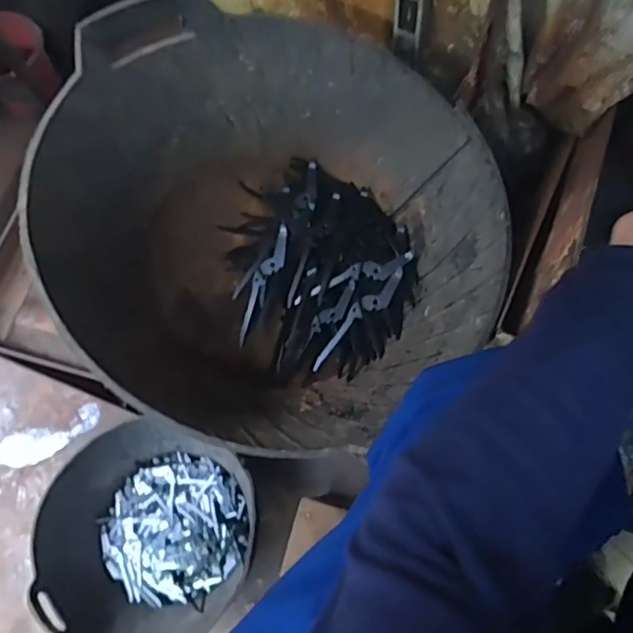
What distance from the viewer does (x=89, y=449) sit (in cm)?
114.9

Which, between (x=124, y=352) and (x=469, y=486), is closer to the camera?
(x=469, y=486)

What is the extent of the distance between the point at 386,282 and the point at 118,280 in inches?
11.28

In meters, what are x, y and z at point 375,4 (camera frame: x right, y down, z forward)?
(0.063, -0.329, 0.576)

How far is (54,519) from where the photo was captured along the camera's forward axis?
109.3 cm

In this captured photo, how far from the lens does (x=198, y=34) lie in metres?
0.530

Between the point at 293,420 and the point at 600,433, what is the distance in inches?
12.81

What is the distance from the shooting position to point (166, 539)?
117.7 centimetres

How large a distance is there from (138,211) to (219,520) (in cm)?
78.5

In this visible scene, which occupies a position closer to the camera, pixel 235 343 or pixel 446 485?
pixel 446 485

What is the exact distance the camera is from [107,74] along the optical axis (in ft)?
1.669

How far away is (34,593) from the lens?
1.007 m

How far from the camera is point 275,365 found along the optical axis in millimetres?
659

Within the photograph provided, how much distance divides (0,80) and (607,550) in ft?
5.704

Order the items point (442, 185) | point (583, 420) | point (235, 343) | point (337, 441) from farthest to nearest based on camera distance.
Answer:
point (235, 343) → point (442, 185) → point (337, 441) → point (583, 420)

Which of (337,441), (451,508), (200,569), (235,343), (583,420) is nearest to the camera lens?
(451,508)

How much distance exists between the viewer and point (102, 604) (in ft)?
3.635

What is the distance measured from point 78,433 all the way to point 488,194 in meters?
1.153

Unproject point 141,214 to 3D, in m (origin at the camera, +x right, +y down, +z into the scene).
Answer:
(-0.195, -0.115, 0.633)

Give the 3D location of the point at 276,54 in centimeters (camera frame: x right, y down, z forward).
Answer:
(-4.0, -26.8, 56.7)

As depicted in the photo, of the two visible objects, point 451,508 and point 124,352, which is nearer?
point 451,508

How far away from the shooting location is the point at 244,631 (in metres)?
0.350

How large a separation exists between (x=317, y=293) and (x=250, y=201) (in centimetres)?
15.3
